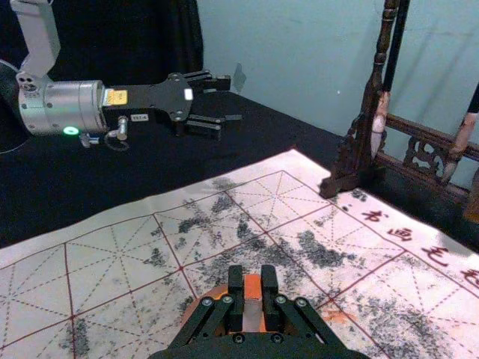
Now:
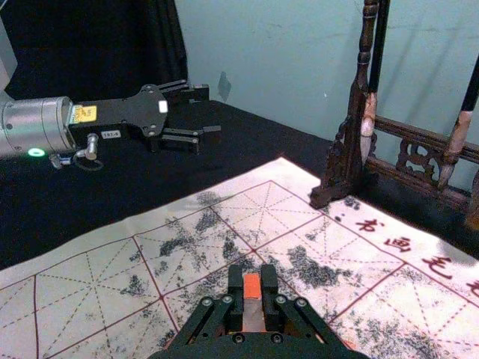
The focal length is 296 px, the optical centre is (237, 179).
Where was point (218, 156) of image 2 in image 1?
[232, 145]
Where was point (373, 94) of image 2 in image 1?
[386, 93]
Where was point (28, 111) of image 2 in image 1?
[66, 92]
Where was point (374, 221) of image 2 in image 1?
[379, 213]
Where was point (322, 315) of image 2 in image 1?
[327, 291]
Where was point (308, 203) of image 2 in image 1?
[318, 193]
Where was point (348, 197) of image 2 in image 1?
[355, 190]
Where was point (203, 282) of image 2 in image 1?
[218, 257]
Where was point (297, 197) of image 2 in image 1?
[307, 186]
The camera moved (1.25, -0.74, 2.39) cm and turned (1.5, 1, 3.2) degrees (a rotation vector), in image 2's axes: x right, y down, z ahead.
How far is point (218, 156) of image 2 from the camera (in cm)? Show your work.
Match in image 1: (232, 145)
Lens distortion: small
Without the rotation = (232, 145) rotated by (-1.5, -1, -3.2) degrees = (225, 153)
Shift in x = 225 − 218 = 7 px, too small to triangulate
Depth ≈ 49.9 cm
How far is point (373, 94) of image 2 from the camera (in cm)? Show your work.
Match in image 1: (386, 93)
Lens distortion: small
Without the rotation = (386, 93) rotated by (-1.5, -1, -3.2) degrees = (374, 94)
Shift in x = 374 − 373 = 1 px, too small to triangulate
Depth ≈ 27.6 cm
